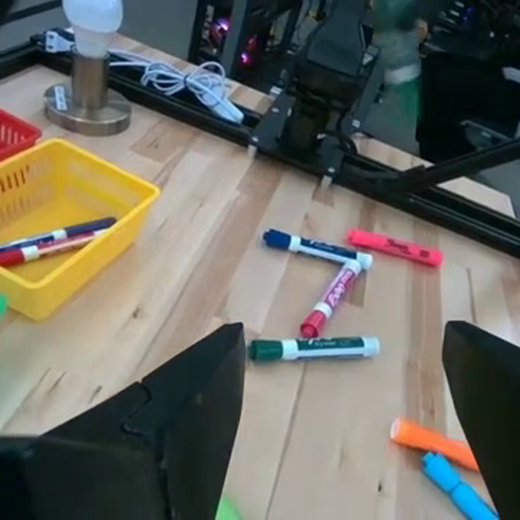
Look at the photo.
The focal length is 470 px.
closer to gripper tips (the marker seen at 321,312, the yellow bin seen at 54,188)	the marker
